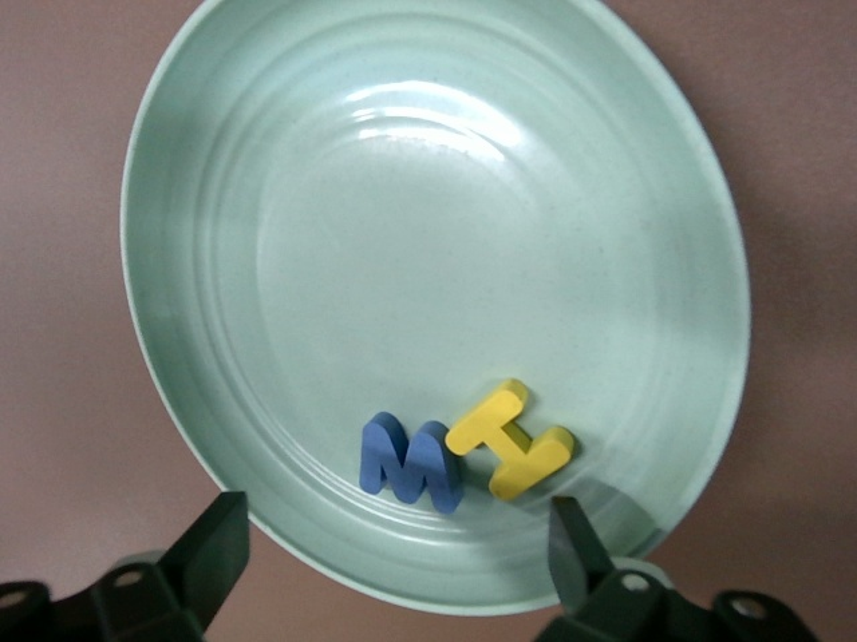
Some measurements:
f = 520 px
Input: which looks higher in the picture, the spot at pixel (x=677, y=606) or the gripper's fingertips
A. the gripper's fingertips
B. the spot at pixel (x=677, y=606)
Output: A.
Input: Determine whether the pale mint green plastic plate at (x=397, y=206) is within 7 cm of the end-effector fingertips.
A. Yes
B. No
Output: B.
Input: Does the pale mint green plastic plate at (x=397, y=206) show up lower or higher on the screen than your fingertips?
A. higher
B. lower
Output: A.
